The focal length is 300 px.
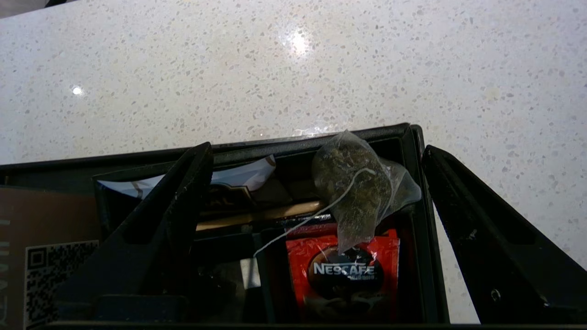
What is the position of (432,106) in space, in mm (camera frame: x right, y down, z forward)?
(114, -53, 246)

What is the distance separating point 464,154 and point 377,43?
0.390 ft

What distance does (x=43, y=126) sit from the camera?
0.279m

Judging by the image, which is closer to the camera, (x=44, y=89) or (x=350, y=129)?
(x=350, y=129)

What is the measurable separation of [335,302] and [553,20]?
0.917 feet

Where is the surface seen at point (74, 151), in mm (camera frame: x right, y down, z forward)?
(-202, -17, 271)

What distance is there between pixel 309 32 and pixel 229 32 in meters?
0.073

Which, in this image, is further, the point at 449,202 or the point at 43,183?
the point at 43,183

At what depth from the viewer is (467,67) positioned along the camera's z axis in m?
0.246

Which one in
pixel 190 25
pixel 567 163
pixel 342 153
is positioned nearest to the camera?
pixel 342 153

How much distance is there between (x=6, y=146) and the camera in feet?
0.922

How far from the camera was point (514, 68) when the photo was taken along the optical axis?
240 millimetres

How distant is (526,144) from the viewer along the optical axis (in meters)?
0.236

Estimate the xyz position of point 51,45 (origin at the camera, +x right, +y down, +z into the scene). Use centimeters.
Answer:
(-24.0, -12.3, 29.0)

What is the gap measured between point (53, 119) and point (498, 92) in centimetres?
39.7

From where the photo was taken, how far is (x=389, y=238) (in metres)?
0.150

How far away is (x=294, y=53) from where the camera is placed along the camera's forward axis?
0.263m

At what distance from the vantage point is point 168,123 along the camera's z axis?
26.5 cm

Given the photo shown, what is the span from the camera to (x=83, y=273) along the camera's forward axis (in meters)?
0.063

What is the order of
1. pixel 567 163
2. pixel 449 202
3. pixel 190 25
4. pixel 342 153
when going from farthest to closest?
pixel 190 25, pixel 567 163, pixel 342 153, pixel 449 202

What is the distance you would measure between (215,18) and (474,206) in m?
0.273

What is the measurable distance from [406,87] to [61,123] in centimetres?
31.6

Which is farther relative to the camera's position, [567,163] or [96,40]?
[96,40]
